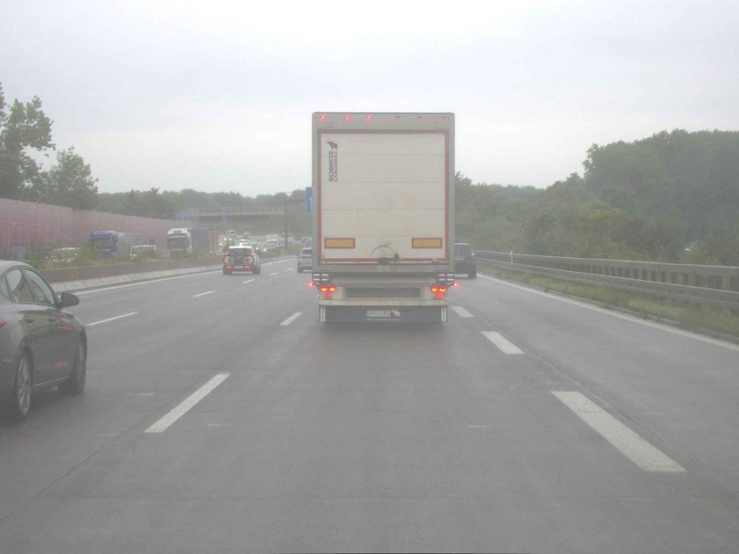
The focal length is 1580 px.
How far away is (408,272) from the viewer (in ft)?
91.0

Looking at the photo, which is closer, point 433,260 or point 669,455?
point 669,455

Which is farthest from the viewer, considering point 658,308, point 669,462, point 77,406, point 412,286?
point 658,308

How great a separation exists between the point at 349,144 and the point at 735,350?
7.90 meters

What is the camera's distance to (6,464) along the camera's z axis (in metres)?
11.2

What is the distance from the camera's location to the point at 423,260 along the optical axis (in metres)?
27.8

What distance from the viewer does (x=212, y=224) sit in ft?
90.9

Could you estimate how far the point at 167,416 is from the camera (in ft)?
47.5

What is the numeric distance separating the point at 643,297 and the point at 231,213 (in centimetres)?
1388

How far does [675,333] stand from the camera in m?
27.9

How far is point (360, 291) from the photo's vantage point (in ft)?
91.1

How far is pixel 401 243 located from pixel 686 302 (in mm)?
9750

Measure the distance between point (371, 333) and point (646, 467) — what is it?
16749 mm

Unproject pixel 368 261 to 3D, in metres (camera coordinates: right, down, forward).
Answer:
(-0.02, -0.26, 27.81)

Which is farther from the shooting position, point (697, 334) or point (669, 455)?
point (697, 334)

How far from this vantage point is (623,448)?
12.1m

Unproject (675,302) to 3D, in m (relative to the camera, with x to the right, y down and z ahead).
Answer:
(6.90, 0.57, 35.59)

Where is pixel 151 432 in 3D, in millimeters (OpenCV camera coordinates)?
(-1820, 1294, 13257)

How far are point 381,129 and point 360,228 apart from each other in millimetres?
1769

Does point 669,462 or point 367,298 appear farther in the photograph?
point 367,298

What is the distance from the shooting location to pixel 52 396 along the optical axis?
14.5 m

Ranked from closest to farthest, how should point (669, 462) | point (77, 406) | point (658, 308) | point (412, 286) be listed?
point (669, 462)
point (77, 406)
point (412, 286)
point (658, 308)

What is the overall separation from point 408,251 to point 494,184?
191 centimetres
